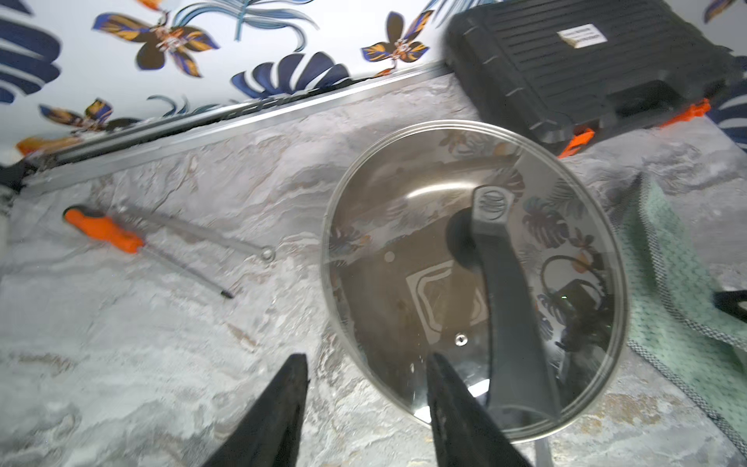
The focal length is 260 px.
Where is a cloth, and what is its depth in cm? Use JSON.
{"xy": [662, 292], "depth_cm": 32.4}
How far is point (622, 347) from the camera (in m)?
0.234
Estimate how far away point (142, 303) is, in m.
0.332
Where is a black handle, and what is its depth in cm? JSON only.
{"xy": [522, 381], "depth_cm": 15.3}
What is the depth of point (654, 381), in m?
0.306
